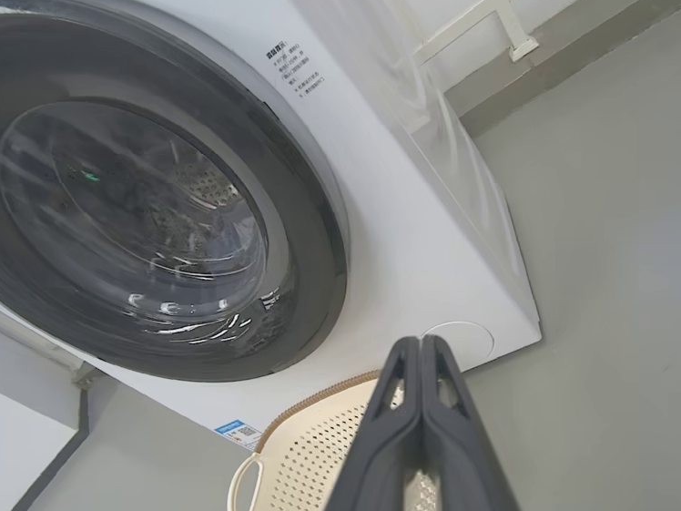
Prompt: Depth reading at point [630, 189]? Roughly is fine.
Response: About 64 cm.

Prompt: i need the depth for point [21, 15]
Roughly is fine.
Response: About 35 cm.

Prompt: How far into the scene is point [611, 447], counting from the camera? Roughly is fine.
Response: About 41 cm.

Prompt: Give me the depth of point [8, 117]. Roughly is fine.
Response: About 44 cm.

Prompt: What's the range from the camera to point [327, 140]? Roughly is fine.
Response: About 42 cm.

